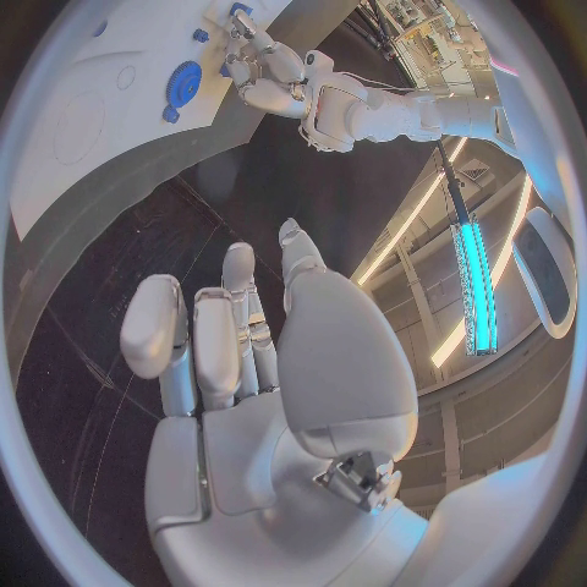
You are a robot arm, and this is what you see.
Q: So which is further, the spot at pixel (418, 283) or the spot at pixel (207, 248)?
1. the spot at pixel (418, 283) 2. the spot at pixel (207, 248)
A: 1
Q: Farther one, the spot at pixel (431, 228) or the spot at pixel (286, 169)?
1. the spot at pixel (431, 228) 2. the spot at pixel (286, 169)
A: 1
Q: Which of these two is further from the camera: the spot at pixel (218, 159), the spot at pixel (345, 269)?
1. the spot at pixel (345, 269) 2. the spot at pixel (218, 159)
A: 1
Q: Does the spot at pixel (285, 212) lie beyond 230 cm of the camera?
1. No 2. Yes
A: 1
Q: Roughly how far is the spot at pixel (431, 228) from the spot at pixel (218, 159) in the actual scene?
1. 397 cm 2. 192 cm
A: 1
